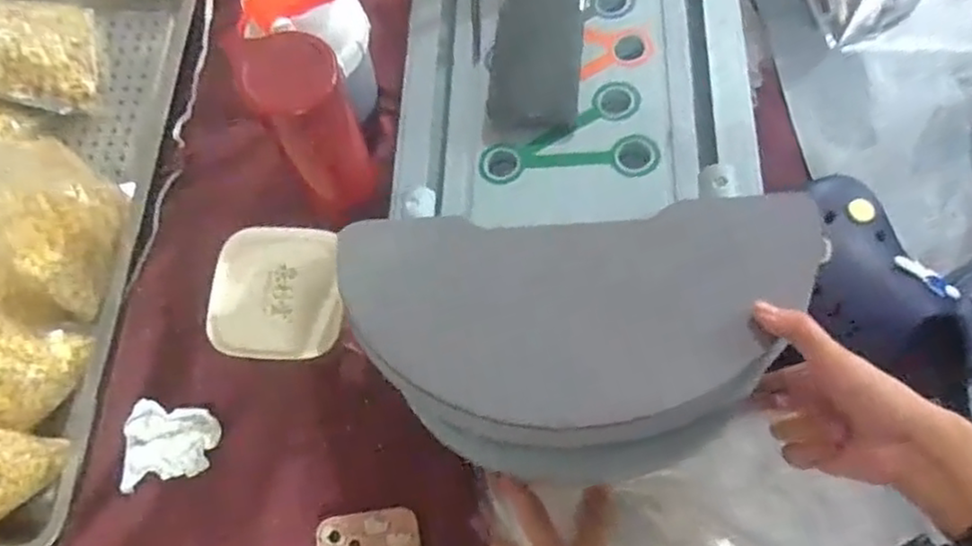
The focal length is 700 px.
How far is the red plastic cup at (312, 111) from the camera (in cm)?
52.1
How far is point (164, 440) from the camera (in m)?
0.568
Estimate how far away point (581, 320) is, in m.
0.478
